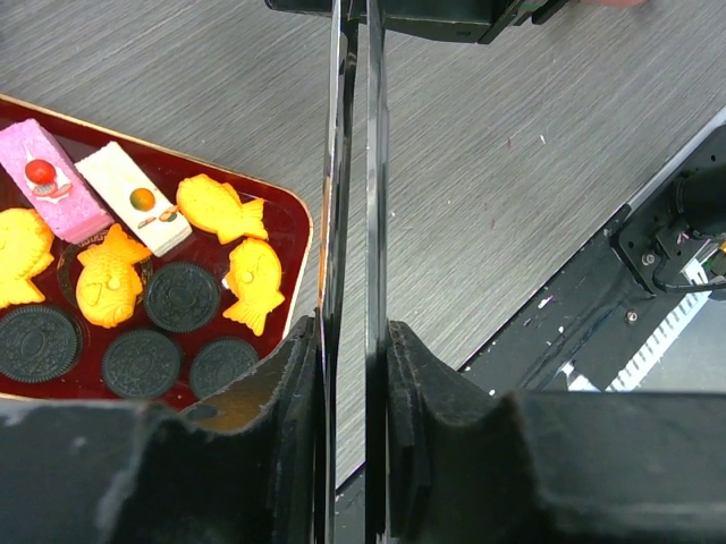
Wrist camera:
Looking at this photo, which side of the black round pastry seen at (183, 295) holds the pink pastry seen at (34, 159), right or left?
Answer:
left
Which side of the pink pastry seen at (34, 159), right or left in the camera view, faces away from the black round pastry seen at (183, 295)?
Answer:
left
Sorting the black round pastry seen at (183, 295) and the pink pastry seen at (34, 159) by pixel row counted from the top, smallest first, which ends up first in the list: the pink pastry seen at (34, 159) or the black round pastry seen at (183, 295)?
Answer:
the pink pastry
